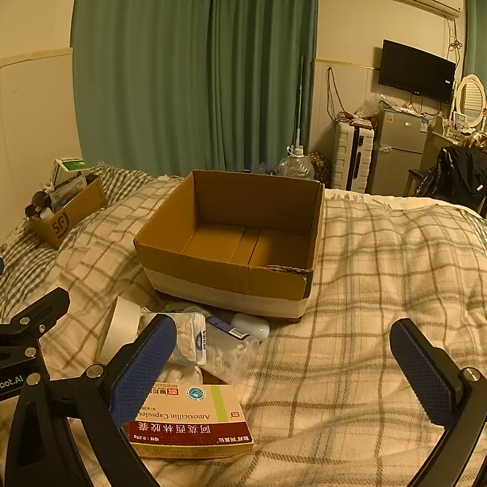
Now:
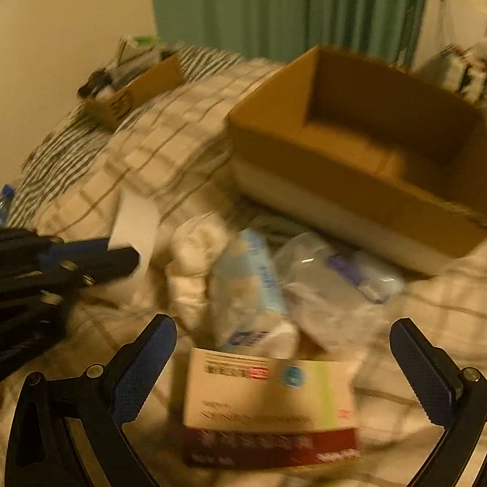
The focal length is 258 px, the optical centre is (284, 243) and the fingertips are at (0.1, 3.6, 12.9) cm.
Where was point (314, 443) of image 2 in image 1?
[214, 430]
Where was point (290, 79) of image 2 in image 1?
[176, 202]
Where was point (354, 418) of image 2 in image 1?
[243, 417]
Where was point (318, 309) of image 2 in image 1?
[209, 354]
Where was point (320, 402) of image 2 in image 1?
[216, 407]
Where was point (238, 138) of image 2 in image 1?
[143, 255]
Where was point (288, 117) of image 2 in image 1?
[178, 231]
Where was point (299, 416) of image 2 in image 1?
[201, 415]
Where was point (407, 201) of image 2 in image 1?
[244, 272]
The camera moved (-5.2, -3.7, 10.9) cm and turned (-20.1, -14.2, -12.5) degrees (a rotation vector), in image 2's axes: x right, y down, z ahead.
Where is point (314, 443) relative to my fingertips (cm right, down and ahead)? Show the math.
Match in image 1: (214, 430)
Lens distortion: large, but it has little effect on this depth
Without the rotation = (214, 430) rotated by (20.1, 14.2, 12.5) degrees = (263, 303)
Parallax in y = 303 - 443 = -140 px
Pixels from centre = 303 - 243 = 60 px
Depth = (focal length * move down - pixels from centre * move ahead) / parallax = (258 * (-3.7) - 60 * 10.9) / (-140) = (-954.6 - 654) / (-140) = -1608.6 / (-140) = 11.5 cm
Right of the camera ≈ 1.8 cm
Down from the camera ≈ 11.5 cm
From the fingertips = (right, down, depth) - fingertips = (1.8, 11.5, 11.5) - (0.1, 3.6, 12.9) = (1.7, 7.9, -1.4) cm
Between the fingers? no
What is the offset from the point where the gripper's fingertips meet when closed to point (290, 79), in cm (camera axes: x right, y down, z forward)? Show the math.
Match in image 1: (176, 202)
Lens distortion: too large to triangulate
Depth by eye ≈ 22.7 cm
Right of the camera ≈ 0.6 cm
Down from the camera ≈ -17.0 cm
From the fingertips = (right, down, depth) - fingertips = (0.6, -17.0, 22.7) - (0.1, 3.6, 12.9) = (0.5, -20.6, 9.8) cm
Between the fingers? no
